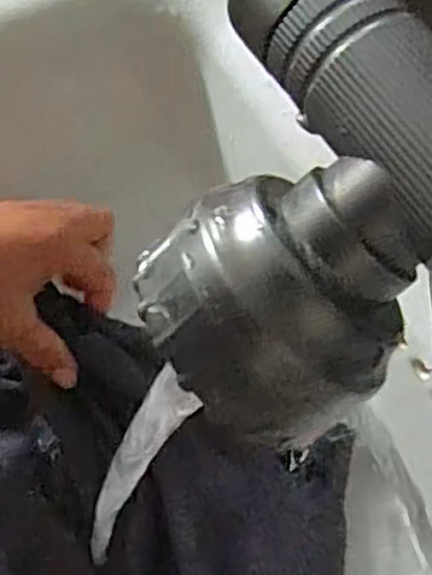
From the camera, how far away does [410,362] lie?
41.0cm

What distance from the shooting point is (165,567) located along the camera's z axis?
42.7cm

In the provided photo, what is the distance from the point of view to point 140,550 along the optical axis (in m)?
0.428

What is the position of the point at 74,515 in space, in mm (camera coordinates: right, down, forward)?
(-79, 125, 428)

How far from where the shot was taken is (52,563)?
42.5cm

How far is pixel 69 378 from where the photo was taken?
1.446 ft

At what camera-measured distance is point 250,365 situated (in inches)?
4.96

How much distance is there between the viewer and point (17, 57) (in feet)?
1.491

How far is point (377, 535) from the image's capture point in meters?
0.467

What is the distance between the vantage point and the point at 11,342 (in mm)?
412

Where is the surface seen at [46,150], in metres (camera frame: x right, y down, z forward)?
(-0.119, -0.097, 0.506)

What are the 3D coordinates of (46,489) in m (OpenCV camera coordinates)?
(-0.095, 0.111, 0.426)

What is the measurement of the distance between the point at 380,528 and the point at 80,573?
0.180 m
